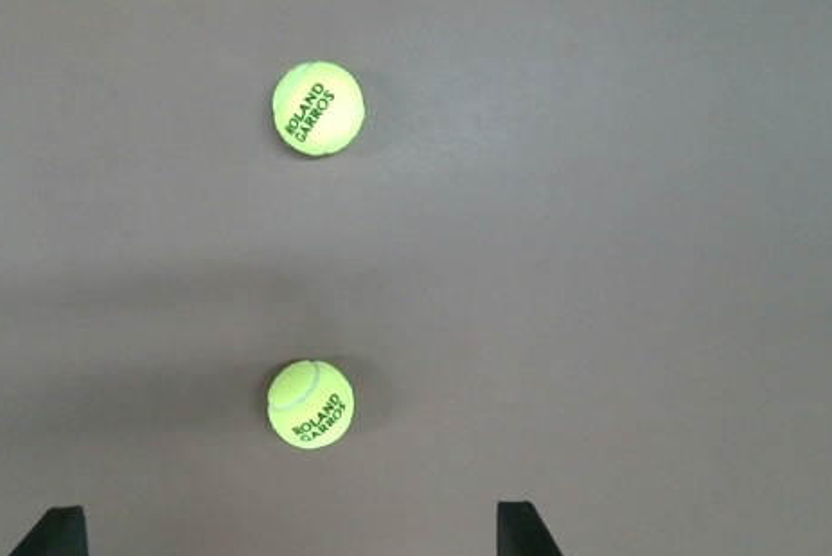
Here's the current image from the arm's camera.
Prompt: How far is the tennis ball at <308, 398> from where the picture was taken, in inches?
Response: From the viewpoint of this photo, the tennis ball at <308, 398> is 20 inches away.

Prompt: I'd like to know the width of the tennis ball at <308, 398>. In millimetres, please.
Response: The width across the tennis ball at <308, 398> works out to 64 millimetres.

